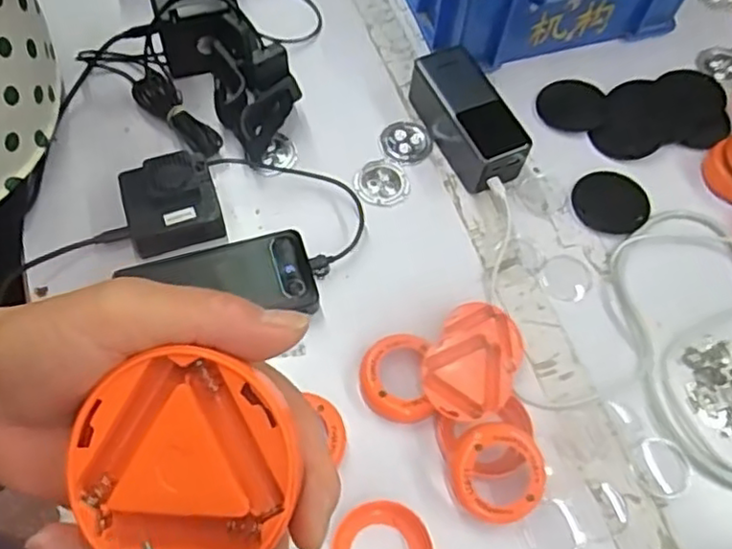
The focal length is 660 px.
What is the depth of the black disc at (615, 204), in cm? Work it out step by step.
Edge pixels: (571, 204), (650, 204)
Physical span: about 7.1 cm
Span in pixels = 650 - 571 = 79 px
Depth = focal length * physical span / span in pixels = 660 * 7.1 / 79 = 59.3 cm
